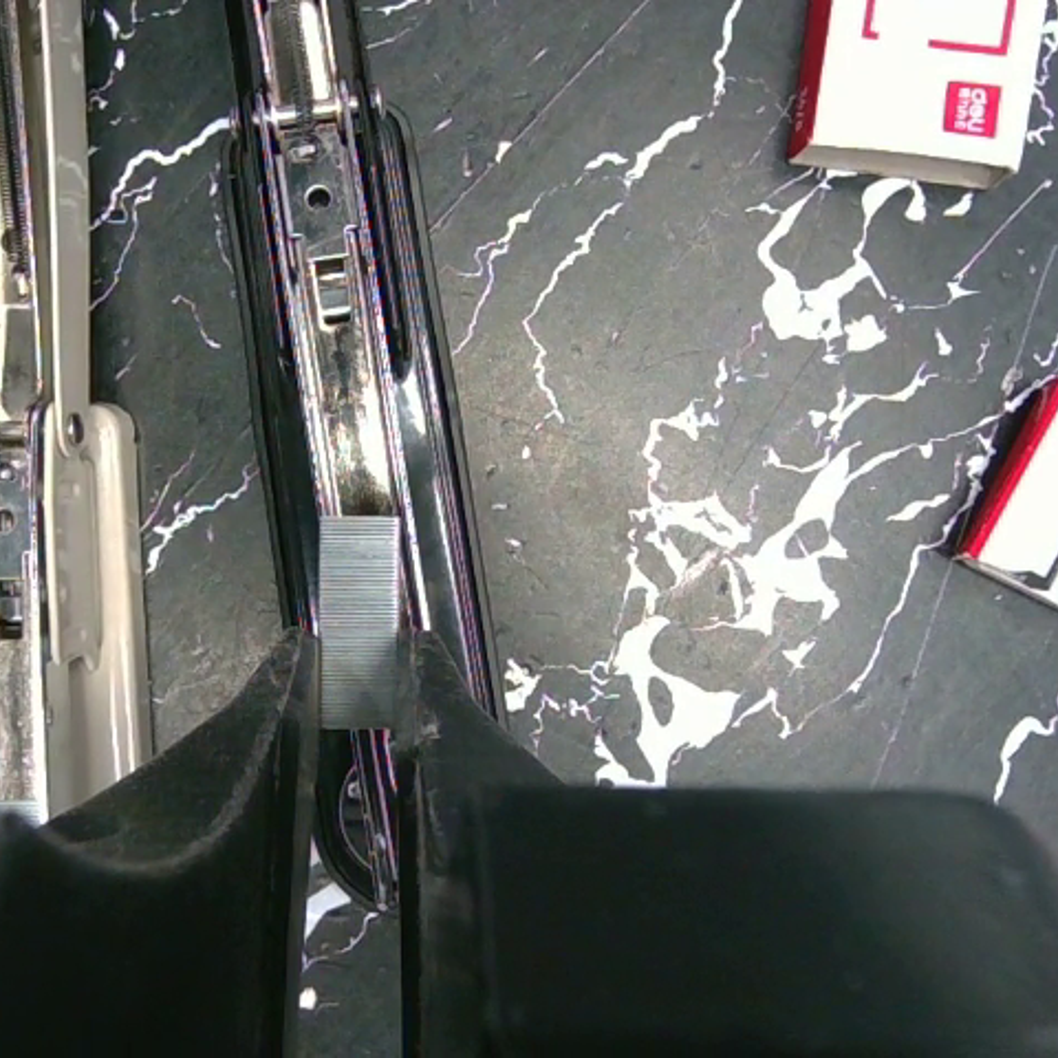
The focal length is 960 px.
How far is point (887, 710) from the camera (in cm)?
18.9
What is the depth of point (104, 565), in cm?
18.3
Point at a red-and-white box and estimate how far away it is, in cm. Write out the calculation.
Pixel: (918, 78)
Edge pixels: (802, 67), (1029, 97)
Size in pixels = √((1029 - 802)² + (97 - 67)²) = 229 px
Actual size ≈ 4.1 cm
Distance from the camera = focal length × actual size / size in pixels = 960 × 4.1 / 229 = 17.2 cm
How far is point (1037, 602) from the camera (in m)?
0.188
